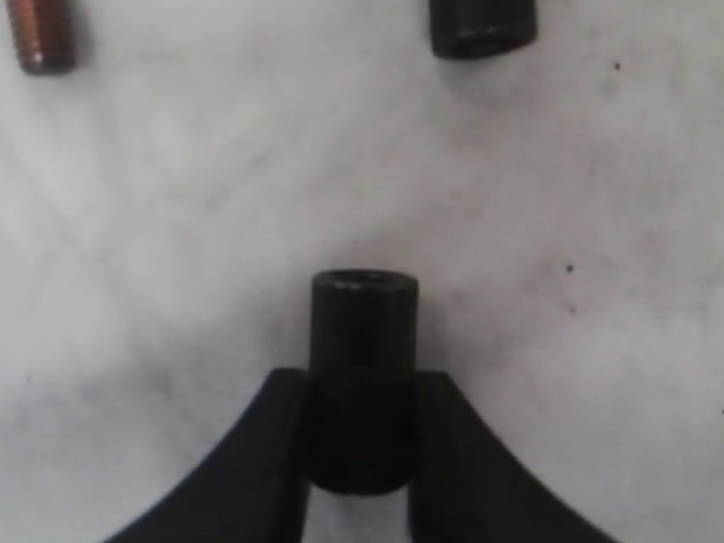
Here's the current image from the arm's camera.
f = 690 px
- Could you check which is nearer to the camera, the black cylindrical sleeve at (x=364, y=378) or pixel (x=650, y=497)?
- The black cylindrical sleeve at (x=364, y=378) is in front.
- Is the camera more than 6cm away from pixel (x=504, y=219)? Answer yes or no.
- Yes
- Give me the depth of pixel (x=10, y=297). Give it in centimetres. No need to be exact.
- Maybe 12cm.
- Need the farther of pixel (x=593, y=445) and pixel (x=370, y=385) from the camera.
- Pixel (x=593, y=445) is deeper.
